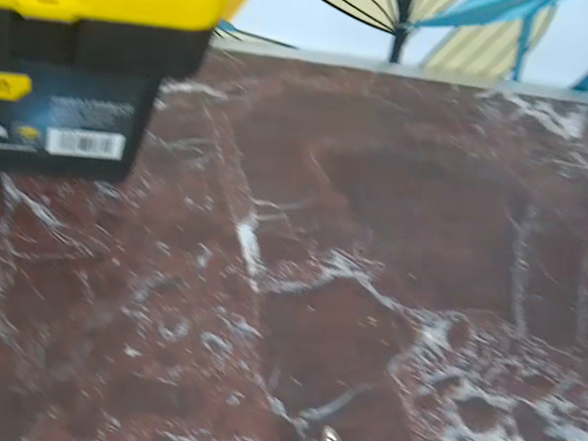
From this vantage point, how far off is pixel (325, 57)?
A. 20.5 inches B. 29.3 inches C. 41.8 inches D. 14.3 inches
A.
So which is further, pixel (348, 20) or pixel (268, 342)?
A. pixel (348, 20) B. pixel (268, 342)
A.
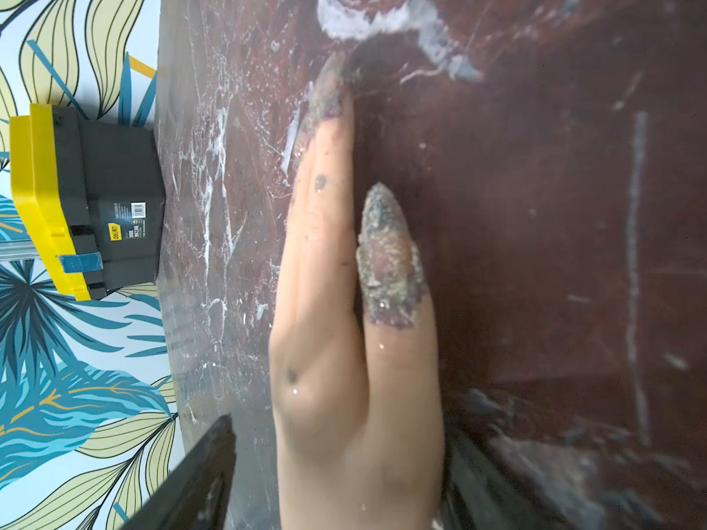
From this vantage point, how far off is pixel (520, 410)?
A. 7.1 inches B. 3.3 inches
B.
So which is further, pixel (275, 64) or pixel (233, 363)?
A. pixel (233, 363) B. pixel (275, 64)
A.
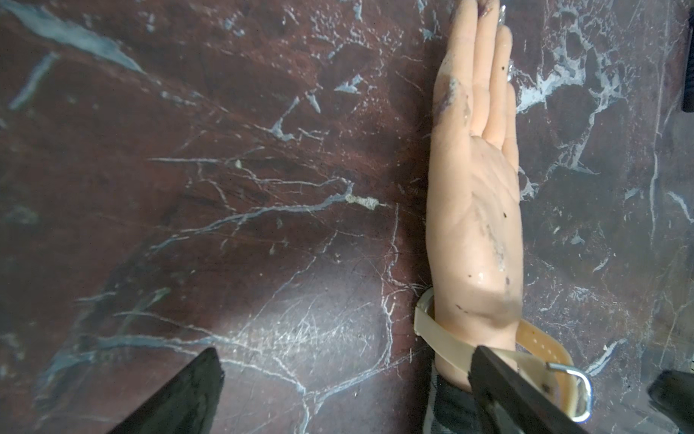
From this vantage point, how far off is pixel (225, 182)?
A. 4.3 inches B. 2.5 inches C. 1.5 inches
A.
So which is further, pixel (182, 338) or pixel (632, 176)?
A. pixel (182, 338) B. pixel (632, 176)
B.
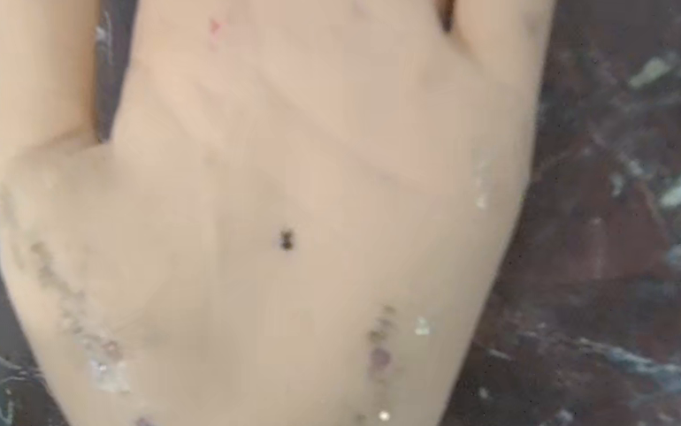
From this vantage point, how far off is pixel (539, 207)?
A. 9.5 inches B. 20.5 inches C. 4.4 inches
C.
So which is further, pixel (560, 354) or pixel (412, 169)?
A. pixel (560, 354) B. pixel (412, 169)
A.
